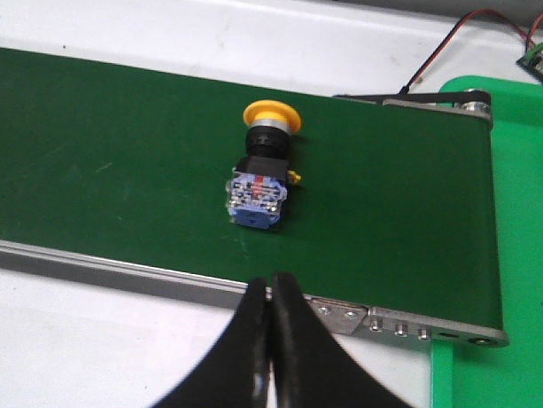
point [469, 207] camera depth:
28.8 cm
point [316, 333] camera depth:
8.4 cm
point [153, 105] camera depth:
31.6 cm
point [274, 233] camera depth:
27.6 cm
point [120, 104] camera depth:
31.6 cm
point [384, 318] camera depth:
25.8 cm
point [89, 287] camera distance:
32.9 cm
